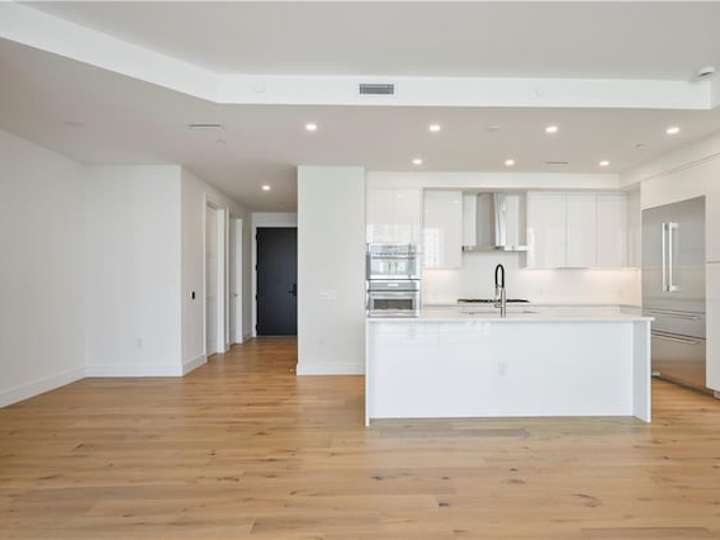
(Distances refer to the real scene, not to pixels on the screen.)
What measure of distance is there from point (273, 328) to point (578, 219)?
581cm

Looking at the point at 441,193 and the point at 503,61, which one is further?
the point at 441,193

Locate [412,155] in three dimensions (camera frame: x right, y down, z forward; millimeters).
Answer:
(582, -1262, 4865)

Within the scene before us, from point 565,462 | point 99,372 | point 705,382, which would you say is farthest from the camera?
point 99,372

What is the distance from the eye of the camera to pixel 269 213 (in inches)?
354

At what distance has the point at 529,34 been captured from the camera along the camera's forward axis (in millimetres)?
2720

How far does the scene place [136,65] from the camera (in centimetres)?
296

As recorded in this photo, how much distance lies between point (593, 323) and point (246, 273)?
634 cm

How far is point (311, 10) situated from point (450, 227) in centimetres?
391

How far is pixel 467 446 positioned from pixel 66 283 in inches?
181

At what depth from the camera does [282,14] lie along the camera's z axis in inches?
101

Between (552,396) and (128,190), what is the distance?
5.08 meters

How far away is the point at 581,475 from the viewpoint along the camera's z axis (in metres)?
2.54

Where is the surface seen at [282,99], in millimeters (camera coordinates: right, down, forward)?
(-588, -1291, 3366)

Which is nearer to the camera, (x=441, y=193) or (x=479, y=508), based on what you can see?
(x=479, y=508)

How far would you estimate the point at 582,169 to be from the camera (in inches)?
219

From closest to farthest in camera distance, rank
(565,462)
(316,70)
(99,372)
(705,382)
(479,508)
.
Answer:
(479,508) → (565,462) → (316,70) → (705,382) → (99,372)

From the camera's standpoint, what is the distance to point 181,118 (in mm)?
3710

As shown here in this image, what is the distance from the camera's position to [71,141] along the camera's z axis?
173 inches

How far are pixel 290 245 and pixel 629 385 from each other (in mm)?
6537

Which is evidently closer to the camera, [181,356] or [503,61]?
[503,61]

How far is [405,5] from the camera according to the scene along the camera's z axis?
245 cm

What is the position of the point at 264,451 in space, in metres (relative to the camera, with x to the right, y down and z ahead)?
(-0.64, 1.21, 2.97)
